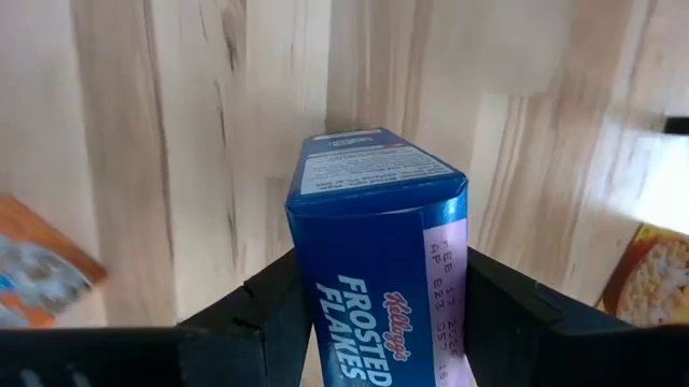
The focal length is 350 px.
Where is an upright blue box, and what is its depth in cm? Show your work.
Position in the image: (379, 259)
Edges: (297, 258), (467, 256)
Span in the image = sqrt((467 - 297)**2 + (258 - 256)**2) = 170 px
True span ~ 4.0 cm
Distance from the camera = focal length * true span / span in the image = 350 * 4.0 / 170 = 8.2 cm
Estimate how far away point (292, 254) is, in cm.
9.4
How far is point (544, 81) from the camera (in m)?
0.201
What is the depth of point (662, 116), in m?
0.211
